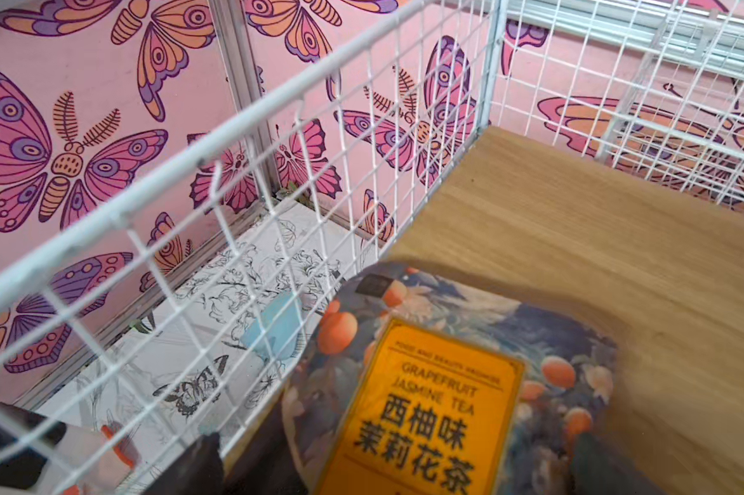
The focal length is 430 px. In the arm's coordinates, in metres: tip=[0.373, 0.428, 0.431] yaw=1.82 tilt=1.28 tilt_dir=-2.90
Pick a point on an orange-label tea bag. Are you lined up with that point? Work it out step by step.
Orange-label tea bag: pixel (425, 439)
Spot straight below the gripper: (401, 462)
Error right in the picture ≈ 0.005 m
Error up in the picture ≈ 0.004 m
Picture right, in the arm's axes = (cos(yaw), sin(yaw)) = (cos(1.82), sin(1.82)) = (-0.247, 0.969)
Picture up, in the arm's axes = (-sin(yaw), cos(yaw)) = (-0.969, -0.247)
Move = error right · picture right + error up · picture up = 0.005 · (-0.247, 0.969) + 0.004 · (-0.969, -0.247) = (-0.005, 0.004) m
Target = tip + move = (0.373, 0.428) + (-0.005, 0.004) = (0.368, 0.432) m
Distance to move = √((-0.005)² + 0.004²) = 0.006 m
Lined up (within 0.02 m)? 0.006 < 0.02, so yes
